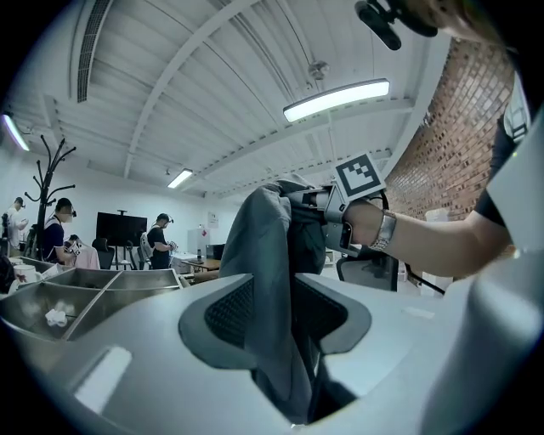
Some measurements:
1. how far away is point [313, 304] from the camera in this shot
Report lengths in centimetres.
That's 7.0 centimetres.
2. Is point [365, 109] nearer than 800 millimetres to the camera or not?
No.
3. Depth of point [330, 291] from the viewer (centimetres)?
Roughly 6.2 centimetres.
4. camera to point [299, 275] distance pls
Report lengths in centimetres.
Roughly 8.9 centimetres from the viewpoint.
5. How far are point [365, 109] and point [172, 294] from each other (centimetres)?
approx 265.3 centimetres
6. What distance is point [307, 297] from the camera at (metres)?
The camera is 0.077 metres from point [307, 297].
